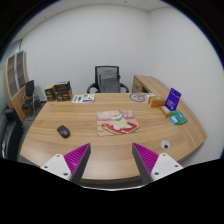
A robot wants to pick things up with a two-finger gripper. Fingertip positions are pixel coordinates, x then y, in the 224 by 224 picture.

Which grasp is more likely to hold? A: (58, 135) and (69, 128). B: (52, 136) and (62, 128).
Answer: A

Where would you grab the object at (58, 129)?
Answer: [[58, 135], [68, 127]]

